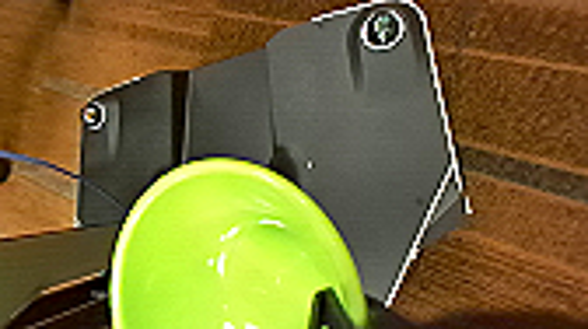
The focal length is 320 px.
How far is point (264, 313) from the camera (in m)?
0.155
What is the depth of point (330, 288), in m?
0.126
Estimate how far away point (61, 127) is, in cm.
110.8
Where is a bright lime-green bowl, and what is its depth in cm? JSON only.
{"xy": [232, 250], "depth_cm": 16.3}
